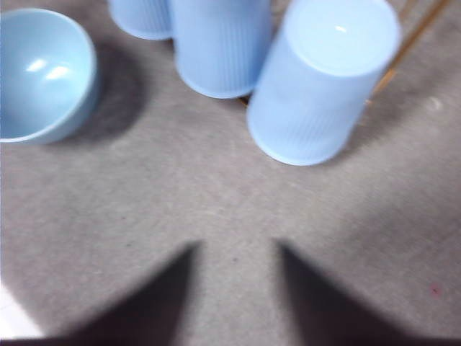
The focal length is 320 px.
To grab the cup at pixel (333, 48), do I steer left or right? right
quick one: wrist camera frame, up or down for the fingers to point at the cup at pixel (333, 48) up
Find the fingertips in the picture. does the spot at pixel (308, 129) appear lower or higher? higher
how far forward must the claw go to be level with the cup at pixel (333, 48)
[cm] about 6.7 cm
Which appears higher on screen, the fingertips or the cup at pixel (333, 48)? the cup at pixel (333, 48)
